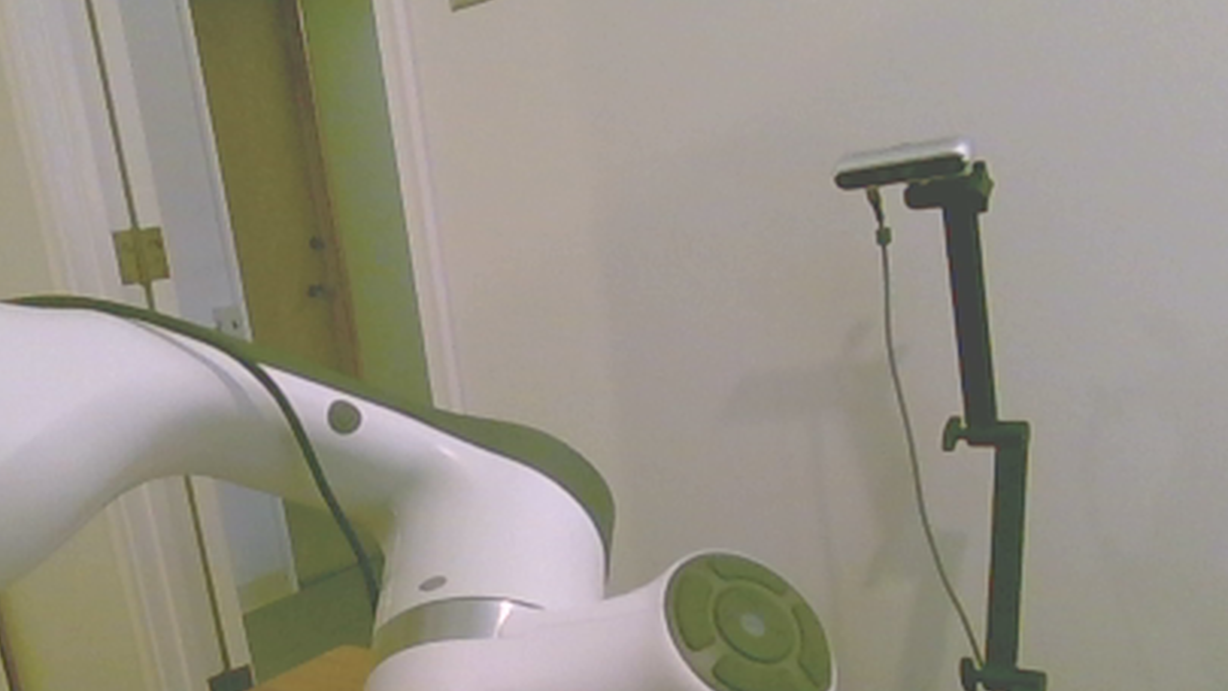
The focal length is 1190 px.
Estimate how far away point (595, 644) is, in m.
0.428
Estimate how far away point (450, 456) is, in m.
0.495
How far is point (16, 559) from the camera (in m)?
0.377
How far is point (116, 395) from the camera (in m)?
0.399
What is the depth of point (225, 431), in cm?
45.8
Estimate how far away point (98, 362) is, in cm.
39.9
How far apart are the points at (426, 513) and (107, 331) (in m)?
0.145
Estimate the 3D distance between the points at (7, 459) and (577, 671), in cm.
20.1
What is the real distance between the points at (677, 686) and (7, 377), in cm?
24.1
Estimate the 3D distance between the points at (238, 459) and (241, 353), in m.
0.043
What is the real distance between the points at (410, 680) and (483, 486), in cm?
9.3
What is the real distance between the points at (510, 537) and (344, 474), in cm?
7.5
